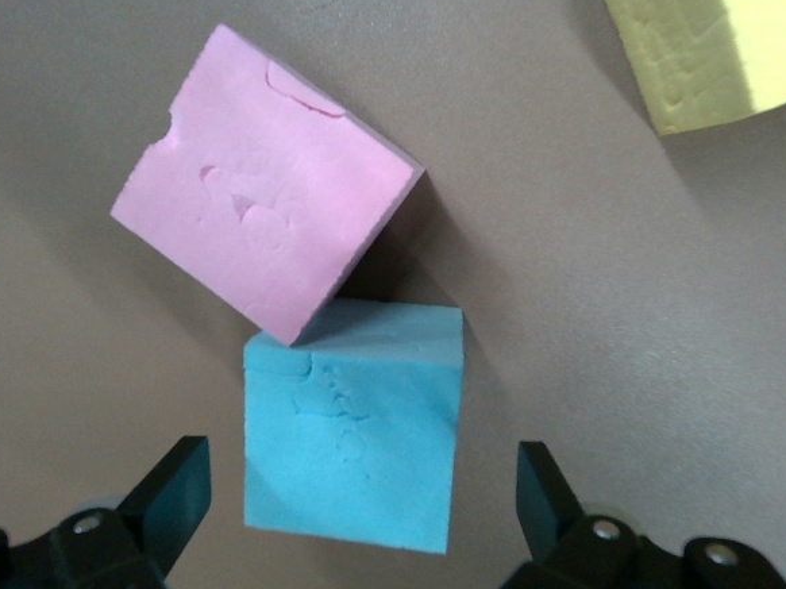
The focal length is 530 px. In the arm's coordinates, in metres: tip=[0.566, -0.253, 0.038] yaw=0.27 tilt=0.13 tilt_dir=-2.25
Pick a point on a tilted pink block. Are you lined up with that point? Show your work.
Tilted pink block: at (265, 184)
Going straight down, the gripper lands at: (364, 468)
Error right in the picture ~ -0.021 m
Error up in the picture ~ 0.089 m
Picture right, in the arm's axes = (cos(yaw), sin(yaw)) = (cos(0.27), sin(0.27)) = (0.964, 0.267)
Picture up, in the arm's axes = (-sin(yaw), cos(yaw)) = (-0.267, 0.964)
Move = error right * picture right + error up * picture up = -0.021 * (0.964, 0.267) + 0.089 * (-0.267, 0.964) = (-0.044, 0.080) m
Goal = tip + move = (0.566, -0.253) + (-0.044, 0.080) = (0.522, -0.173) m
Length of the move = sqrt((-0.044)**2 + 0.080**2) = 0.091 m
Lined up (within 0.02 m)? 0.091 >= 0.02, so no
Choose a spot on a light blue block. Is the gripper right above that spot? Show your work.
Light blue block: at (354, 434)
Going straight down, the gripper lands at: (364, 468)
Error right in the picture ~ 0.000 m
Error up in the picture ~ 0.019 m
Picture right, in the arm's axes = (cos(yaw), sin(yaw)) = (cos(0.27), sin(0.27)) = (0.964, 0.267)
Picture up, in the arm's axes = (-sin(yaw), cos(yaw)) = (-0.267, 0.964)
Move = error right * picture right + error up * picture up = 0.000 * (0.964, 0.267) + 0.019 * (-0.267, 0.964) = (-0.005, 0.018) m
Goal = tip + move = (0.566, -0.253) + (-0.005, 0.018) = (0.561, -0.235) m
Length of the move = sqrt((-0.005)**2 + 0.018**2) = 0.019 m
Lined up (within 0.02 m)? 0.019 < 0.02, so yes
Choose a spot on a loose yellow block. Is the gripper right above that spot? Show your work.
Loose yellow block: at (717, 22)
Going straight down, the gripper lands at: (364, 468)
Error right in the picture ~ 0.087 m
Error up in the picture ~ 0.123 m
Picture right, in the arm's axes = (cos(yaw), sin(yaw)) = (cos(0.27), sin(0.27)) = (0.964, 0.267)
Picture up, in the arm's axes = (-sin(yaw), cos(yaw)) = (-0.267, 0.964)
Move = error right * picture right + error up * picture up = 0.087 * (0.964, 0.267) + 0.123 * (-0.267, 0.964) = (0.051, 0.142) m
Goal = tip + move = (0.566, -0.253) + (0.051, 0.142) = (0.617, -0.111) m
Length of the move = sqrt(0.051**2 + 0.142**2) = 0.151 m
Lined up (within 0.02 m)? 0.151 >= 0.02, so no
